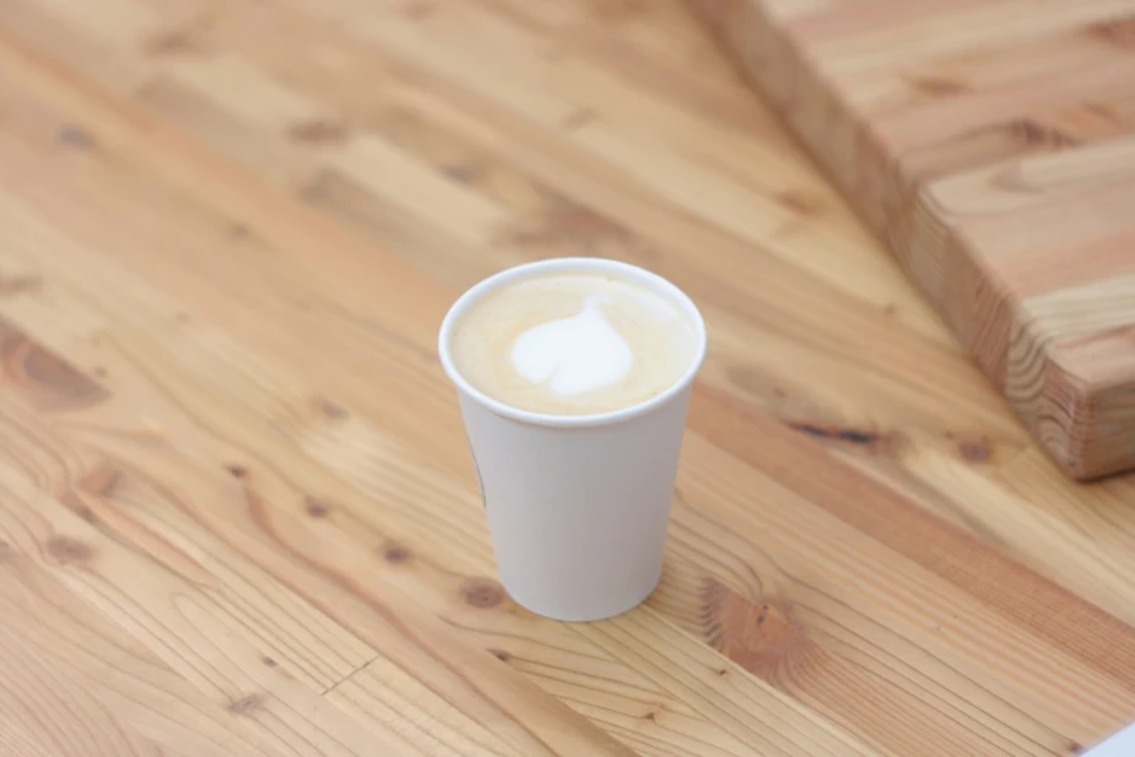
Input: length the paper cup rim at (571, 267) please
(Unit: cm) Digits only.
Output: 8.1
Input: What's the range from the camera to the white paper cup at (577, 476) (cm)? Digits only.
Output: 57.1
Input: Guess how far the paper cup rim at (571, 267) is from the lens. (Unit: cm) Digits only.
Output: 61.0
